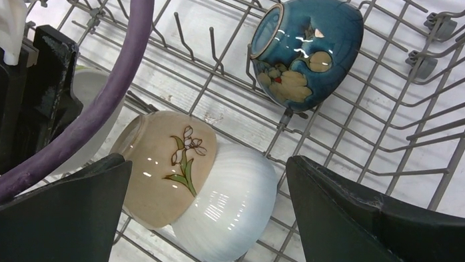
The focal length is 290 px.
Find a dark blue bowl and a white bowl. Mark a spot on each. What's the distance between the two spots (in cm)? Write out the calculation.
Dark blue bowl: at (305, 49), depth: about 25.1 cm
White bowl: at (232, 212), depth: about 23.9 cm
Difference across the image: about 15.3 cm
Depth difference = 25.1 - 23.9 = 1.2 cm
Distance = sqrt(difference across the image^2 + depth difference^2) = sqrt(15.3^2 + 1.2^2) = 15.3 cm
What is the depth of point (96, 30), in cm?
45.3
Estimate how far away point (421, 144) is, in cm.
25.9
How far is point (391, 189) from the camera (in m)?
0.284
